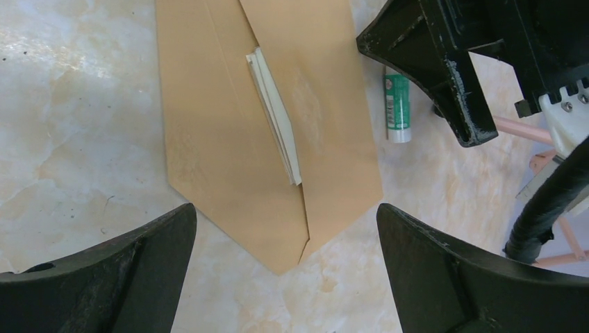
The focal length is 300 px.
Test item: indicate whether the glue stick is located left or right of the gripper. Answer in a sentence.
Horizontally, the glue stick is offset from the gripper to the right.
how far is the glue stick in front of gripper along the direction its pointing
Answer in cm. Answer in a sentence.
The approach-axis offset between the TCP and the glue stick is 12.8 centimeters.
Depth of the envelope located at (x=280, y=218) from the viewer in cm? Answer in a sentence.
Looking through the camera, the envelope is about 22.4 centimeters away.
